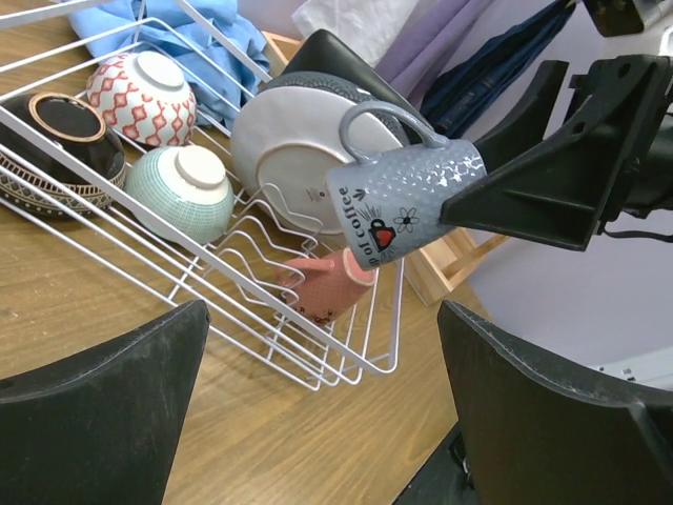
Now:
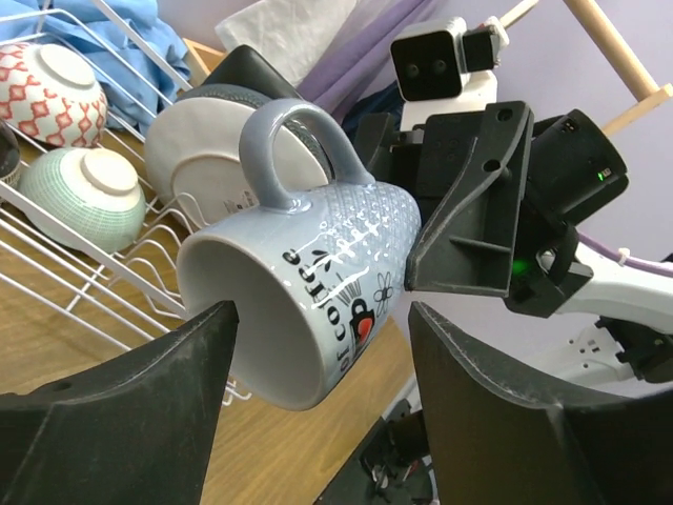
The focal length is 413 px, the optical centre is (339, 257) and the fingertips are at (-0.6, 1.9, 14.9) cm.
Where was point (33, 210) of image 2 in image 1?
[136, 208]
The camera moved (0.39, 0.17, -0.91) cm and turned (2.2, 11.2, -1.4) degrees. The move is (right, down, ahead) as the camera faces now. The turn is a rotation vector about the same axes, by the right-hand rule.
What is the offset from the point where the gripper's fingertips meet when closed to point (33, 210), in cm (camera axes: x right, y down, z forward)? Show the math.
Same point in image 1: (136, 208)
Lens distortion: small
Without the rotation = (136, 208) rotated by (-2.2, -11.2, 1.4) degrees = (26, 212)
Parallax in x = 26 - 33 = -7 px, too small to triangulate
Depth ≈ 26.0 cm
Right of the camera ≈ -19.6 cm
Down from the camera ≈ -3.0 cm
Offset = (right, down, depth) - fingertips = (-19.6, -3.0, 26.0) - (-0.6, 1.9, 14.9) = (-19.0, -4.9, 11.1) cm
Would the fingertips close on that exact spot? no
